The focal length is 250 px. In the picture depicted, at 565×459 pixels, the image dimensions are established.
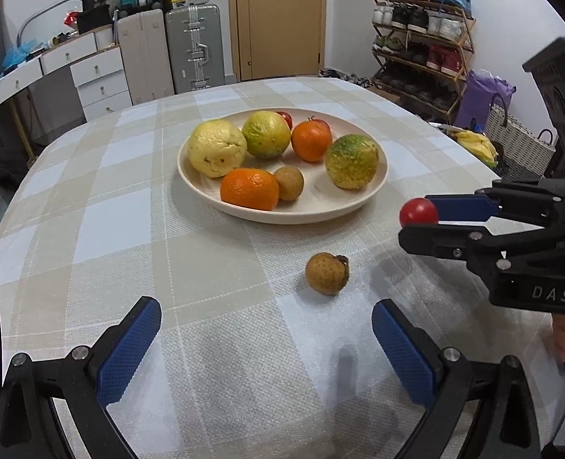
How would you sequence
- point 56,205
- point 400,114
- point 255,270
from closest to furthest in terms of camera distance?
point 255,270 → point 56,205 → point 400,114

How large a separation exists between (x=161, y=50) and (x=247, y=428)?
2024mm

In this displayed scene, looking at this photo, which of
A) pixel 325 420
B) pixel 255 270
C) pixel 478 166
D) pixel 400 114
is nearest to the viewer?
pixel 325 420

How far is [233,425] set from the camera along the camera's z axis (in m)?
0.11

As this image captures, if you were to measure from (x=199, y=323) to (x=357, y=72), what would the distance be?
2762mm

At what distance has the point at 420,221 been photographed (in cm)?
15.2

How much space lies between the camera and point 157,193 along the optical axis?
0.844 ft

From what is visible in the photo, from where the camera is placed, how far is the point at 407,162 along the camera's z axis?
297mm

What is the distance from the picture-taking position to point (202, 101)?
464mm

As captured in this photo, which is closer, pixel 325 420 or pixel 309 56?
pixel 325 420

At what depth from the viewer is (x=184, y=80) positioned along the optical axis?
1.57 meters

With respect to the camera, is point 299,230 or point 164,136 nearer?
point 299,230

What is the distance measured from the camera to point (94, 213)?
23.4cm

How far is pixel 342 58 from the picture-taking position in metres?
2.27

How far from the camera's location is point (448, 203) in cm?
16.1

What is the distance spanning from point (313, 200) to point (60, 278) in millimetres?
266

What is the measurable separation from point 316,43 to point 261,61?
68.5 centimetres

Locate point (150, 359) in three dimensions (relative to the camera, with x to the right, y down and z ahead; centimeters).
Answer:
(-8.9, 9.0, 14.0)

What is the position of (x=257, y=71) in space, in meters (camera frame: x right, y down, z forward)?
(-0.232, -1.651, 2.264)

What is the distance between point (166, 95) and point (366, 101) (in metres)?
1.72

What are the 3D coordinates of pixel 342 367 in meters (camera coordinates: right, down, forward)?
(0.039, 0.087, 0.140)

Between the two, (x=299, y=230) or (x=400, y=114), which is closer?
(x=299, y=230)

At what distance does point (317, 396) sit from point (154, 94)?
6.732 feet
